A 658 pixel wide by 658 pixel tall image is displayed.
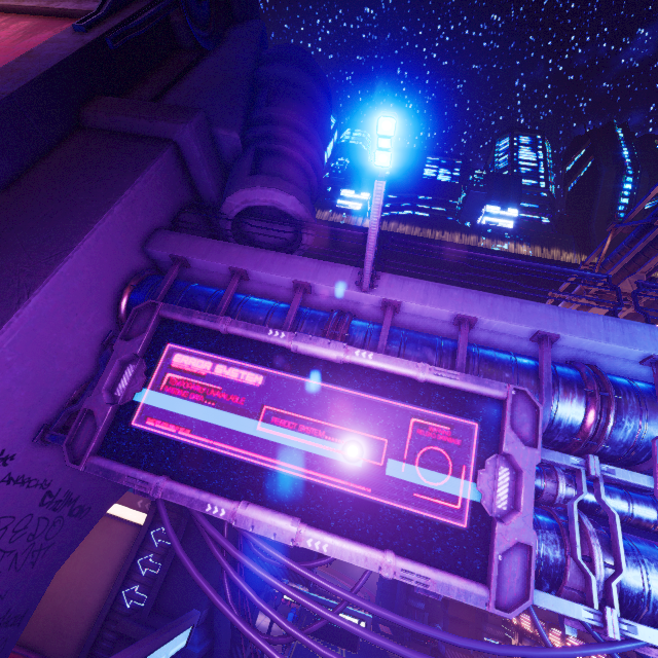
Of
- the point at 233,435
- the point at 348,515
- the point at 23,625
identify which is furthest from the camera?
the point at 23,625

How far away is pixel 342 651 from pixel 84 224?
46.7 metres

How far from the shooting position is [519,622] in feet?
68.5

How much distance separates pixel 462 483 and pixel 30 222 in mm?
9347

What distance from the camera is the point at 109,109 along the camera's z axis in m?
8.30

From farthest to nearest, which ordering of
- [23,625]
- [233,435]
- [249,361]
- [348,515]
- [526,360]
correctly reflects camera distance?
[23,625], [526,360], [249,361], [233,435], [348,515]

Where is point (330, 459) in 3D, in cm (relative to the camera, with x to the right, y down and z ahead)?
(2, 206, 522)

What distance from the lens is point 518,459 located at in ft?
16.0

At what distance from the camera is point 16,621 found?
6770 mm

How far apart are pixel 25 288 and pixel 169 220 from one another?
362 cm

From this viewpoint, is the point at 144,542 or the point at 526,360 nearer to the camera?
the point at 526,360

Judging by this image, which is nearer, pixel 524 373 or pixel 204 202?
pixel 524 373

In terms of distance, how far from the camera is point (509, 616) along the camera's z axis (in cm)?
422

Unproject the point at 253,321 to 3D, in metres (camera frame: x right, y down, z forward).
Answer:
(-1.61, -0.16, 7.00)

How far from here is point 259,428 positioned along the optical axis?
216 inches

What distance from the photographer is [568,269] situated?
284 inches

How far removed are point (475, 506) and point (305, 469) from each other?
2576 millimetres

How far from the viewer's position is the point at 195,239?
785cm

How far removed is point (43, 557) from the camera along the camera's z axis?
7.05 m

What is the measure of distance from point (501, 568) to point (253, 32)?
16664 mm

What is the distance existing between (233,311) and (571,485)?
25.3ft

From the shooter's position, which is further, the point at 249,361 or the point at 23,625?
the point at 23,625

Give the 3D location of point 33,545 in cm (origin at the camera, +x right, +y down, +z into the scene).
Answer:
(-606, 444, 675)
